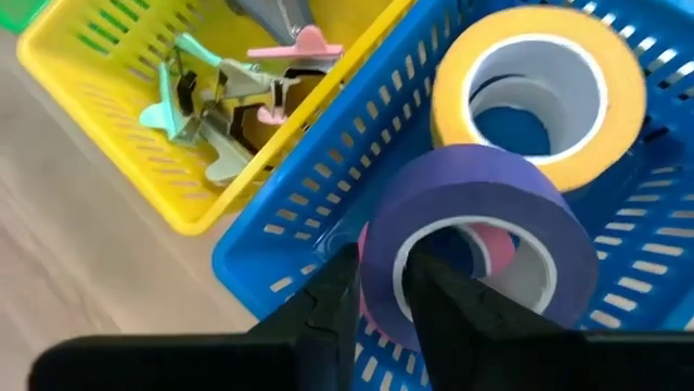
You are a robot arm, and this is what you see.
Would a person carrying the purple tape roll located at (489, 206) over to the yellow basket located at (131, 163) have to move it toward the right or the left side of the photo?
left
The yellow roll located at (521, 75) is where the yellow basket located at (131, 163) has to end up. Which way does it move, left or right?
right
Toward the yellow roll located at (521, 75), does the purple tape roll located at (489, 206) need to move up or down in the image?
up
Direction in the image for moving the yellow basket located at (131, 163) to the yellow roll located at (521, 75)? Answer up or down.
up
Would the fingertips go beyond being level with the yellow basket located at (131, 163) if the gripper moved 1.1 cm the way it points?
no
